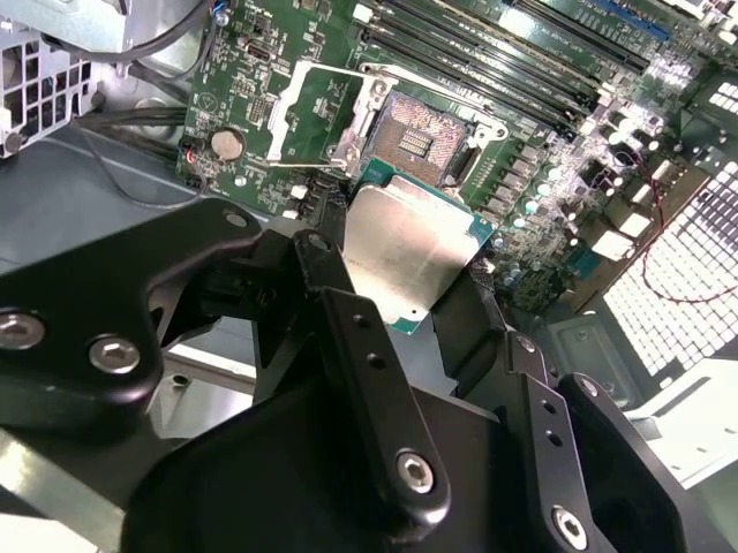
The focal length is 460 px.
(1) How far do you reckon pixel (670,175) is from the thin silver cpu cover at (355,126) in centimetres? Roughly is fine. Just the number.
Solution: 20
(2) Find the distance between pixel (512,486) and the camera. Use centimetres. Roughly is fine. Just the number.
Solution: 8
(3) Is pixel (480,477) farther from the camera than the thin silver cpu cover at (355,126)?
Solution: No.
(4) pixel (684,172) vs pixel (113,350), which is further away
Solution: pixel (684,172)
(5) What's the length of the vector from pixel (113,350) to pixel (567,303) in centimetres? Roughly is fine. Just the number.
Solution: 34
